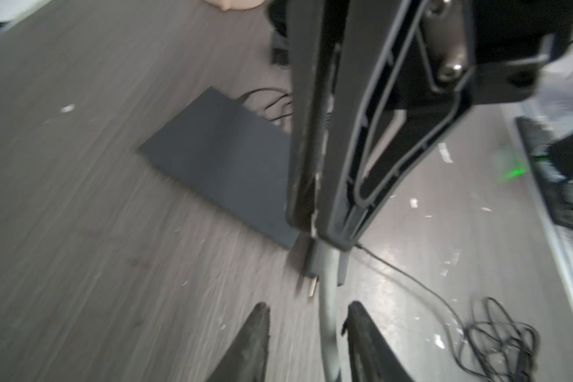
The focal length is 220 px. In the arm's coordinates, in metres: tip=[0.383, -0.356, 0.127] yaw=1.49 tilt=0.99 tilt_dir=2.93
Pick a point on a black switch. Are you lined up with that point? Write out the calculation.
Black switch: pixel (218, 154)
Spot straight below the gripper: (279, 320)
Error right in the picture ≈ -0.070 m
Error up in the picture ≈ 0.131 m
Picture right, in the arm's axes = (cos(yaw), sin(yaw)) = (cos(1.49), sin(1.49)) = (0.081, 0.997)
Picture up, in the arm's axes = (-sin(yaw), cos(yaw)) = (-0.997, 0.081)
Move = error right × picture right + error up × picture up = -0.070 × (0.081, 0.997) + 0.131 × (-0.997, 0.081) = (-0.136, -0.059) m
New position = tip + move = (0.383, -0.356) + (-0.136, -0.059) = (0.247, -0.415) m
Distance to move = √((-0.136)² + (-0.059)²) = 0.148 m
Lined up (within 0.02 m)? 0.148 ≥ 0.02, so no
